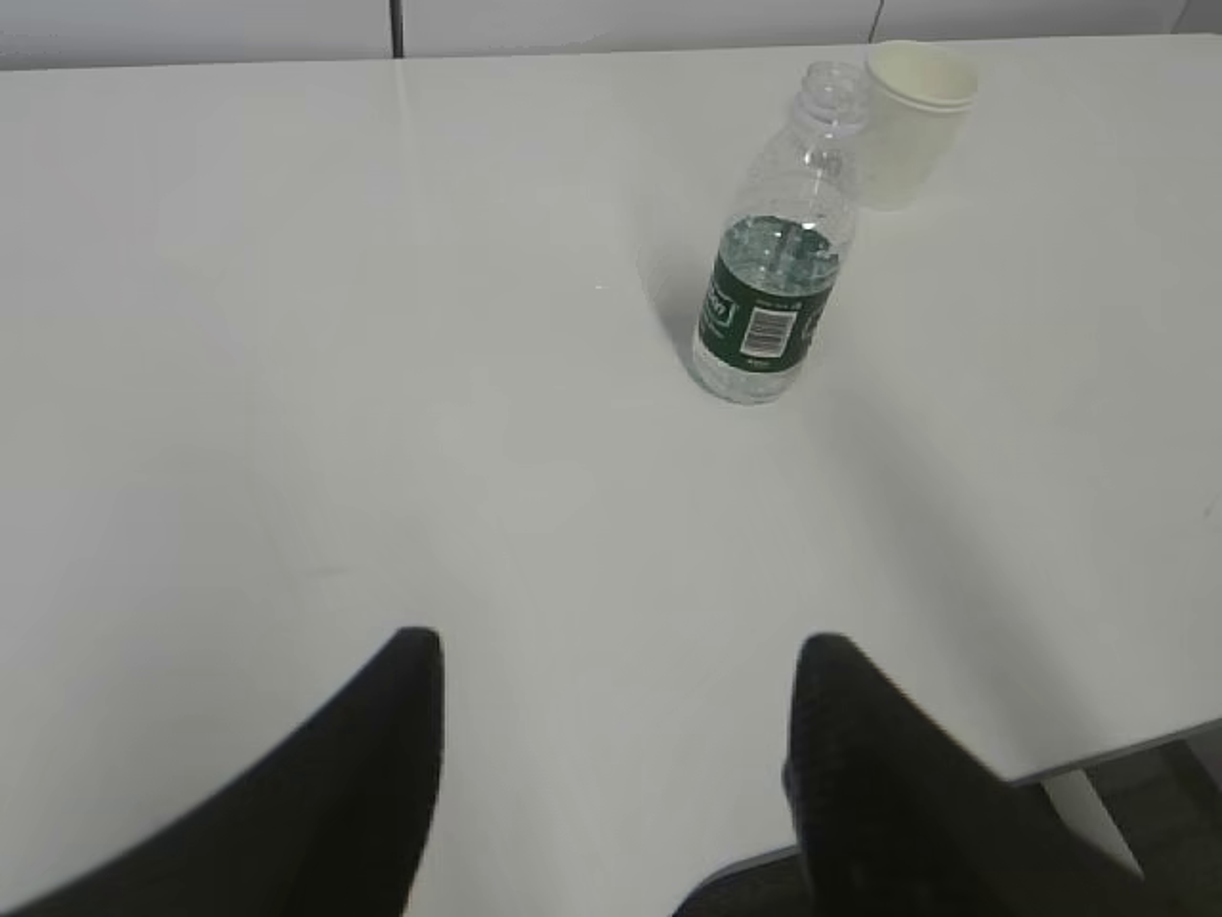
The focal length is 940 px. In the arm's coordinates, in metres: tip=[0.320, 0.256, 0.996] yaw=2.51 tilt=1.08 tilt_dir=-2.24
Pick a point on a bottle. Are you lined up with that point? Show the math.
Bottle: pixel (787, 237)
Going straight down, the gripper lands: below the picture
Error right in the picture ≈ 0.075 m
Error up in the picture ≈ 0.258 m
Picture right, in the arm's axes = (cos(yaw), sin(yaw)) = (cos(2.51), sin(2.51)) = (-0.807, 0.590)
Picture up, in the arm's axes = (-sin(yaw), cos(yaw)) = (-0.590, -0.807)
Move = error right · picture right + error up · picture up = 0.075 · (-0.807, 0.590) + 0.258 · (-0.590, -0.807) = (-0.213, -0.164) m
Target = tip + move = (0.320, 0.256) + (-0.213, -0.164) = (0.107, 0.092) m
Length of the move = √((-0.213)² + (-0.164)²) = 0.269 m
Lined up (within 0.02 m)? 0.269 ≥ 0.02, so no
